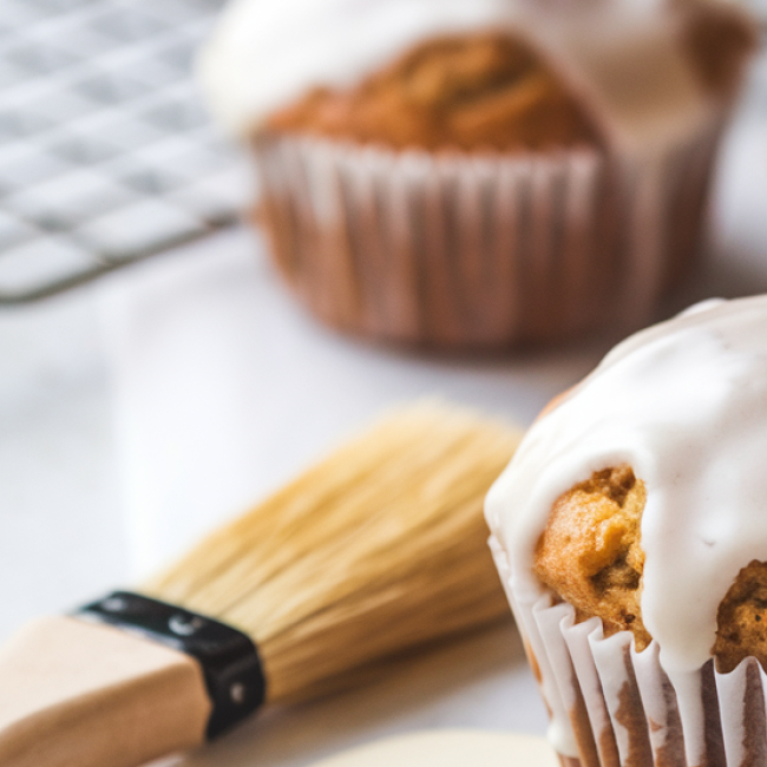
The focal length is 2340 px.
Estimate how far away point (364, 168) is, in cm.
33.9
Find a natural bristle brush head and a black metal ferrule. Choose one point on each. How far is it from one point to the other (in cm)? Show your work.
Natural bristle brush head: pixel (359, 551), depth ≈ 28.3 cm
Black metal ferrule: pixel (197, 643), depth ≈ 26.6 cm
Offset in the image plane ≈ 1.8 cm
Depth offset = 28.3 - 26.6 = 1.7 cm
Straight-line distance = sqrt(offset in the image plane^2 + depth offset^2) = sqrt(1.8^2 + 1.7^2) = 2.5 cm
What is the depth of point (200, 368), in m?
0.358
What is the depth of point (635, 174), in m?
0.345
